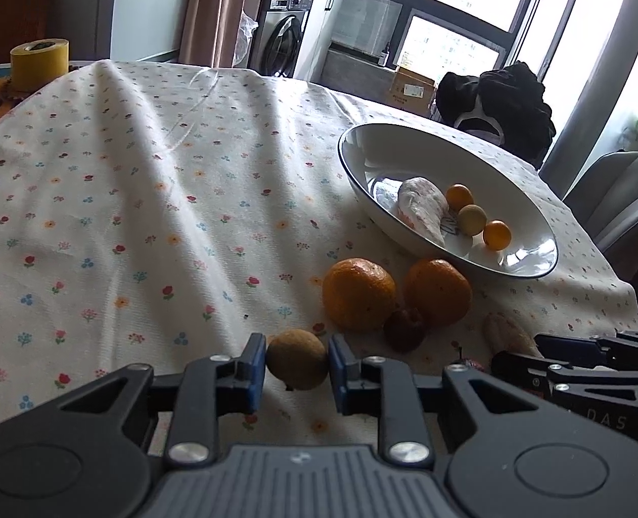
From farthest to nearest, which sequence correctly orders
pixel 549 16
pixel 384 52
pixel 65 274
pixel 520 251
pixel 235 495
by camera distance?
pixel 384 52, pixel 549 16, pixel 520 251, pixel 65 274, pixel 235 495

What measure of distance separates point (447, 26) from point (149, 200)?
2.88m

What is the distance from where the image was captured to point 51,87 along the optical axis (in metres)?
0.30

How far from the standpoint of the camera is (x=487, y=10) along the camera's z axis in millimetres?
2108

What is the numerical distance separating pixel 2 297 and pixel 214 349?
0.12 meters

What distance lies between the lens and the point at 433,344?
215 mm

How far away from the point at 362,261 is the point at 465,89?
1.20 m

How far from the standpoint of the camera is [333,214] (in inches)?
11.06

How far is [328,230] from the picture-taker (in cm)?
26.4

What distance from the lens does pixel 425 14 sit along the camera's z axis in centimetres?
227.6

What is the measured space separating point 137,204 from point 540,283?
331mm

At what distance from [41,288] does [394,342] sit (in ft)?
0.64

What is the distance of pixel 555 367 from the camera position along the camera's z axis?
0.532 feet

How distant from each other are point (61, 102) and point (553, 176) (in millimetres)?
1470

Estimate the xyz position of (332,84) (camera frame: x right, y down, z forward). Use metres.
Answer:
(0.122, -1.366, 2.726)

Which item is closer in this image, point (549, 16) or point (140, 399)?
point (140, 399)

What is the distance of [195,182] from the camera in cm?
26.0

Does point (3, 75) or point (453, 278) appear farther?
point (3, 75)

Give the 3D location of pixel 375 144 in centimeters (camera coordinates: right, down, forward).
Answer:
(5.3, -10.6, 33.5)

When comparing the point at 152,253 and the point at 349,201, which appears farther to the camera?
the point at 349,201

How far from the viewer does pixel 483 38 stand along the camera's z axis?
2238 mm

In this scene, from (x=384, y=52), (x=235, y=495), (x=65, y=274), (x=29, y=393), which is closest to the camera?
(x=235, y=495)

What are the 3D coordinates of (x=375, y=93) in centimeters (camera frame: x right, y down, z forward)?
(43.6, -124.3, 261.5)
